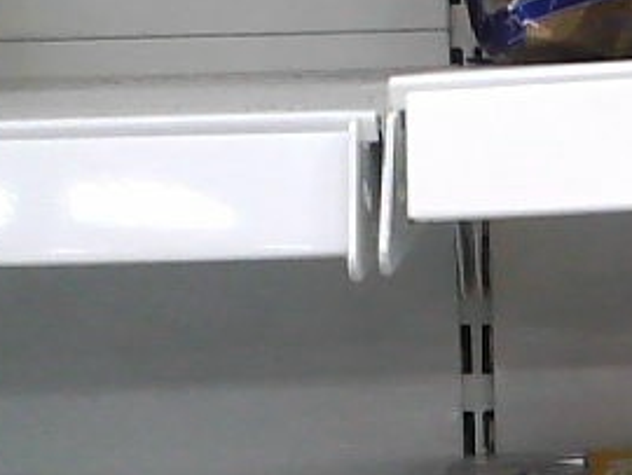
Point [558, 394] lies at roughly 25 in from the camera.
The distance of point [558, 394] from point [553, 295] is about 2 in.
The direct distance between point [572, 352] and point [71, 12] works out to 13 in.
Going straight from point [354, 408] to point [193, 345] covers 4 in.
The z-distance from the camera to point [553, 295] is 25 in.
The distance between the camera and point [193, 345] comes out to 26 in.
